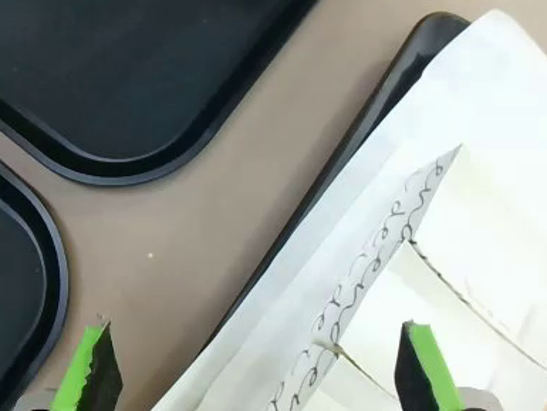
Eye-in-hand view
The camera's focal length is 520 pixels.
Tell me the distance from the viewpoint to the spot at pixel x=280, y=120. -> 26.4 cm.
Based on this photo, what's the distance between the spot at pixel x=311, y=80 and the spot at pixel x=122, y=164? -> 10.8 cm.
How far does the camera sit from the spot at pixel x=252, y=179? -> 25.8 cm.
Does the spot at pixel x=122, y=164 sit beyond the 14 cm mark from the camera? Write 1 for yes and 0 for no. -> 1
